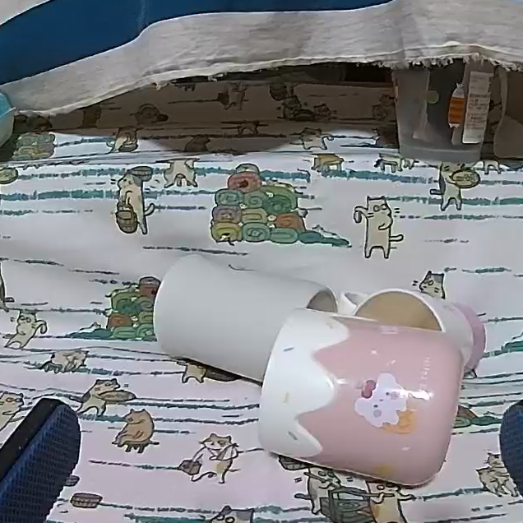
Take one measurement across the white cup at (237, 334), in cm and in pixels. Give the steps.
True size ≈ 7.2 cm
Endpoints: (229, 371), (253, 271)
Size in the image = √((253 − 229)² + (371 − 271)²) = 103 px
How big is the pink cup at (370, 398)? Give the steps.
True size ≈ 9.2 cm
Endpoints: (265, 377), (454, 415)
Size in the image = √((454 − 265)² + (415 − 377)²) = 193 px
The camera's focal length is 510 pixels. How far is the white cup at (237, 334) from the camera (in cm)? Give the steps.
Depth = focal length × true size ÷ size in the image = 510 × 7.2 ÷ 103 = 35.7 cm
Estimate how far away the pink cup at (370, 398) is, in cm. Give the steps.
Depth = focal length × true size ÷ size in the image = 510 × 9.2 ÷ 193 = 24.3 cm
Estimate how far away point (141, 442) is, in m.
0.284
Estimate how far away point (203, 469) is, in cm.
26.3
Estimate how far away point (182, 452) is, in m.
0.278
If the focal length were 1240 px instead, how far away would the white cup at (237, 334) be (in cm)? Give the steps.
Depth = focal length × true size ÷ size in the image = 1240 × 7.2 ÷ 103 = 86.7 cm
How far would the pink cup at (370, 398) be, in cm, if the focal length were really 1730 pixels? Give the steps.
Depth = focal length × true size ÷ size in the image = 1730 × 9.2 ÷ 193 = 82.5 cm
